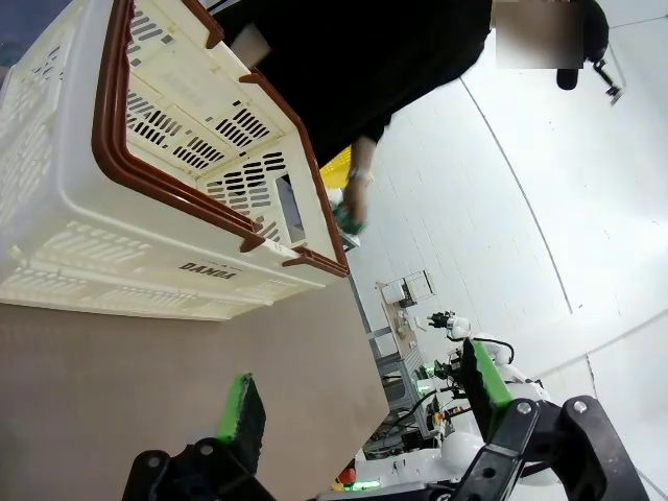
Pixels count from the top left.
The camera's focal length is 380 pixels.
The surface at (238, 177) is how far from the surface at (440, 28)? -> About 0.602 m apart.
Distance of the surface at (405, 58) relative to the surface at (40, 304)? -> I'd say 0.838 m.
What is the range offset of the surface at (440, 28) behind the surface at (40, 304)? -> The surface at (440, 28) is 0.473 m farther back.
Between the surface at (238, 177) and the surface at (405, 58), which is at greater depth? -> The surface at (405, 58) is deeper.
